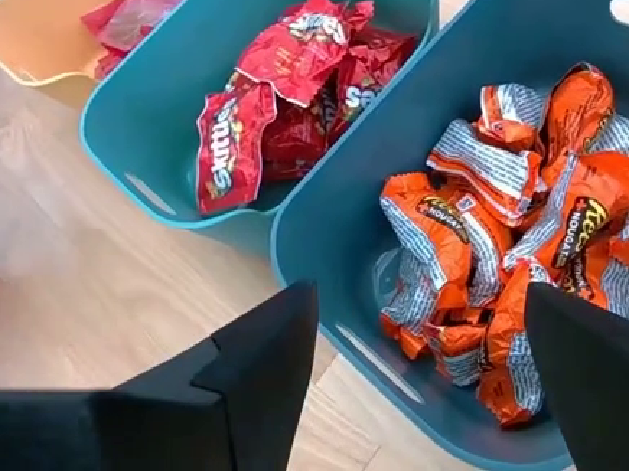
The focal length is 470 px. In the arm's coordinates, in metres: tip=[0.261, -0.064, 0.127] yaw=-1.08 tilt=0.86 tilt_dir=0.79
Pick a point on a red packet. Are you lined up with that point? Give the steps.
Red packet: at (221, 147)
Spot straight below the gripper: (484, 360)
Gap right in the picture ≈ -0.134 m
Gap up in the picture ≈ 0.122 m
Picture right, in the arm's axes = (cos(yaw), sin(yaw)) = (cos(-1.08), sin(-1.08)) = (0.471, -0.882)
Picture up, in the arm's axes = (-sin(yaw), cos(yaw)) = (0.882, 0.471)
Move = gap right × picture right + gap up × picture up = -0.134 × (0.471, -0.882) + 0.122 × (0.882, 0.471) = (0.044, 0.176) m
New position = tip + move = (0.261, -0.064) + (0.044, 0.176) = (0.305, 0.112) m
Distance to move = √(0.044² + 0.176²) = 0.181 m
Lined up (within 0.02 m)? 0.181 ≥ 0.02, so no
